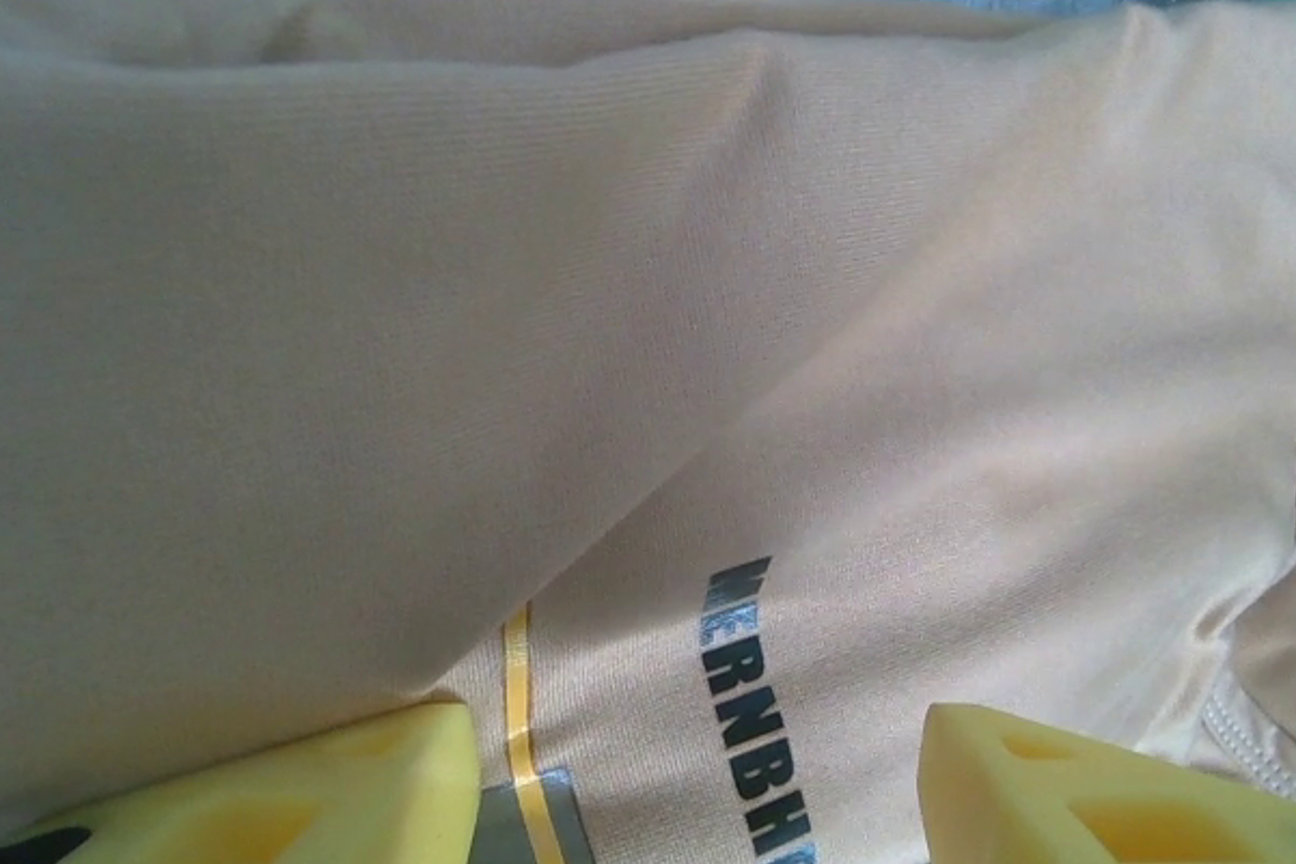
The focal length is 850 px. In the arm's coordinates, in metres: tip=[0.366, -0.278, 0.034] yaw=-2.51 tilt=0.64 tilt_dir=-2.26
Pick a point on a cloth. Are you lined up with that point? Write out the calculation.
Cloth: pixel (872, 363)
Spot straight below the gripper: (638, 702)
Gap right in the picture ≈ 0.035 m
Gap up in the picture ≈ 0.038 m
Picture right, in the arm's axes = (cos(yaw), sin(yaw)) = (cos(-2.51), sin(-2.51)) = (-0.807, -0.590)
Picture up, in the arm's axes = (-sin(yaw), cos(yaw)) = (0.590, -0.807)
Move = gap right × picture right + gap up × picture up = 0.035 × (-0.807, -0.590) + 0.038 × (0.590, -0.807) = (-0.006, -0.051) m
New position = tip + move = (0.366, -0.278) + (-0.006, -0.051) = (0.360, -0.329) m
Distance to move = √((-0.006)² + (-0.051)²) = 0.051 m
Lined up (within 0.02 m)? 0.051 ≥ 0.02, so no
